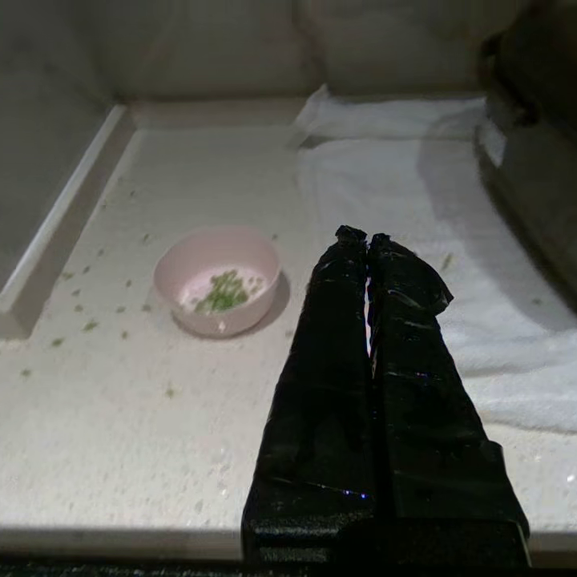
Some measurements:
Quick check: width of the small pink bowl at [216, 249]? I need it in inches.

Around 4.7 in across.

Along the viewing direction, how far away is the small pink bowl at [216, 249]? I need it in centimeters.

That's 53.8 cm.

